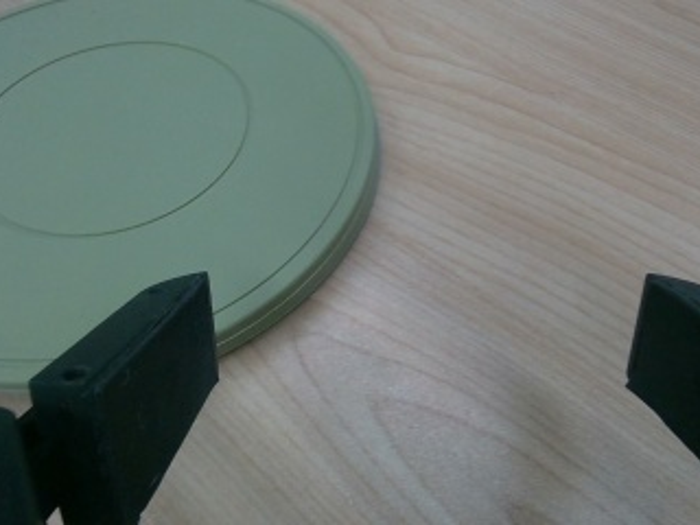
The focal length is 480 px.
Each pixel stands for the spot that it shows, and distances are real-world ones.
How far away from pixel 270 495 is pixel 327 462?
1.5 cm

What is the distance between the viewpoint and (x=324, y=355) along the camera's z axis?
128 millimetres

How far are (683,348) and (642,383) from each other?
13 millimetres

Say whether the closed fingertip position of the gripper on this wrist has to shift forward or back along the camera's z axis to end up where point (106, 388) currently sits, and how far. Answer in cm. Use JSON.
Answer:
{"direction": "back", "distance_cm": 5.3}

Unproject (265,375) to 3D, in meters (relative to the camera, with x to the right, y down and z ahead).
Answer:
(-0.022, 0.029, 0.126)

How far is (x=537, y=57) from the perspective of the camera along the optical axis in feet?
0.62

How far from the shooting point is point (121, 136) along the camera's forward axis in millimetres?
150

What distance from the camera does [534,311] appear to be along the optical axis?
133 mm

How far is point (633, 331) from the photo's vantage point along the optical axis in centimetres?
12.9

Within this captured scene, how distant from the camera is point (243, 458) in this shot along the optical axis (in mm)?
116

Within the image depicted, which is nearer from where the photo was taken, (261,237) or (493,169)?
(261,237)

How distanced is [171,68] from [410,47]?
0.303 ft

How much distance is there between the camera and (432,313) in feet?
0.44

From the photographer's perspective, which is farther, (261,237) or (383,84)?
(383,84)

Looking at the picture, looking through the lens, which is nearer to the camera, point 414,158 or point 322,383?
point 322,383

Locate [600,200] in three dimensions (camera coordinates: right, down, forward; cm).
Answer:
(8.3, -2.1, 15.2)

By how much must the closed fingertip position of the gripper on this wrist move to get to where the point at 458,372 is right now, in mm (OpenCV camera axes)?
(13, 23, 13)

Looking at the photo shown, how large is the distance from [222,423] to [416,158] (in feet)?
0.34

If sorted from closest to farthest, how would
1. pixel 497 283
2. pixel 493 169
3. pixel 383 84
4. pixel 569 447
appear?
pixel 569 447 < pixel 497 283 < pixel 493 169 < pixel 383 84

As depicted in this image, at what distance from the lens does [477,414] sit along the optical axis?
0.391ft

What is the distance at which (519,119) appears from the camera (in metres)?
0.17

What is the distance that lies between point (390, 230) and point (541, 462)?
76 mm

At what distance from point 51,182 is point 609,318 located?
0.17 meters

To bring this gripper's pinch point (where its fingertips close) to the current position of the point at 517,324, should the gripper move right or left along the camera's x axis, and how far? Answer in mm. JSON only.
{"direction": "right", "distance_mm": 31}

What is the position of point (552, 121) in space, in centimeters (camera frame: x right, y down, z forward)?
(7.5, -5.2, 17.1)

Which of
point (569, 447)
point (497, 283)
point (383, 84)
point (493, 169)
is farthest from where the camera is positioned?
point (383, 84)

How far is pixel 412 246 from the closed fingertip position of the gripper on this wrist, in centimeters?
3.5
